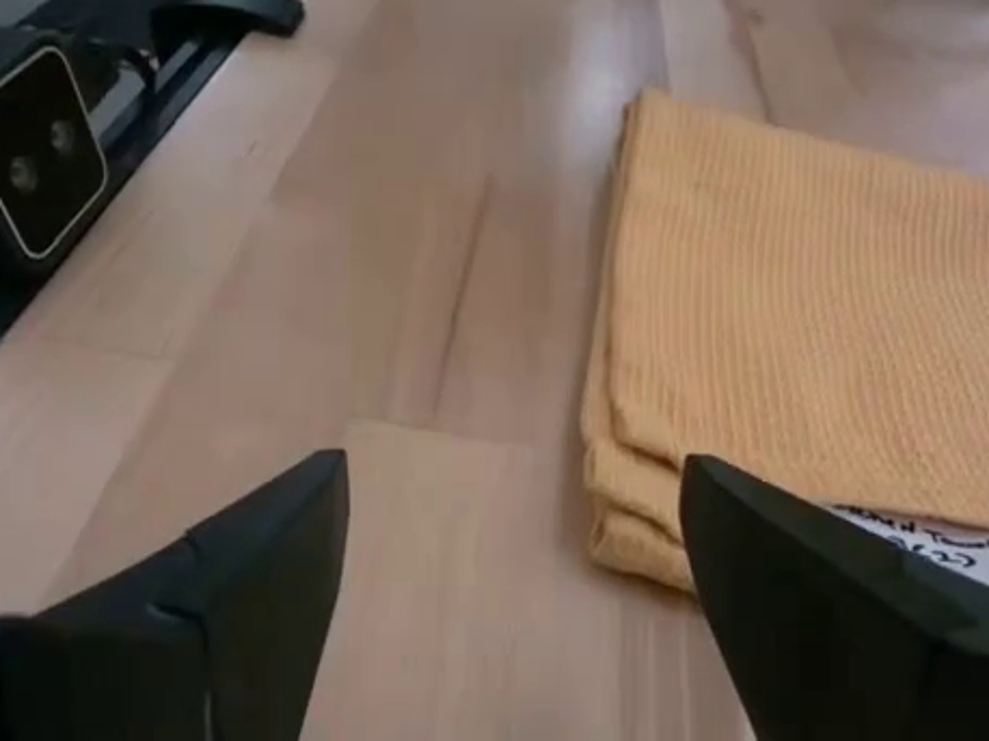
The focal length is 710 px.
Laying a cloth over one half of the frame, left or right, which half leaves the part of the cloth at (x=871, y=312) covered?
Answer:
right
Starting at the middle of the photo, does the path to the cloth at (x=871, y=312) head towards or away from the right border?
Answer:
towards
